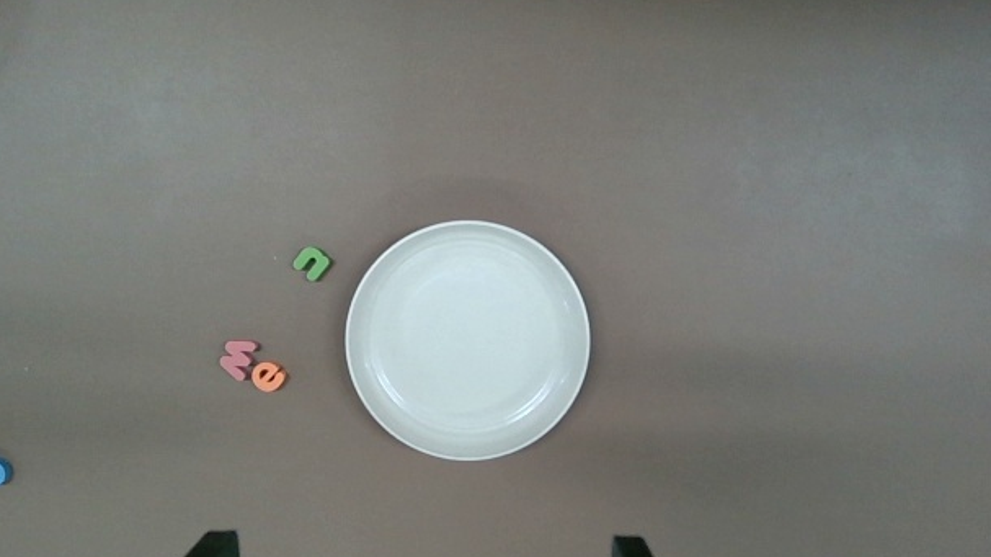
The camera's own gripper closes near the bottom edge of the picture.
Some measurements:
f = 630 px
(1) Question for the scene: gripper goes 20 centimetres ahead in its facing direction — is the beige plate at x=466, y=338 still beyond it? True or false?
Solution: True
